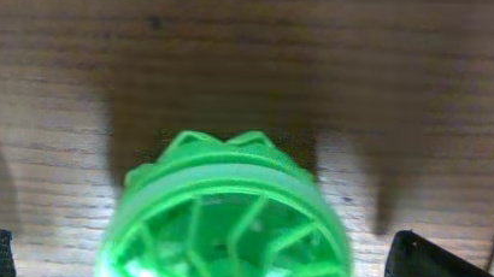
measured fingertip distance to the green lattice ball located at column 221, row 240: 0.027m
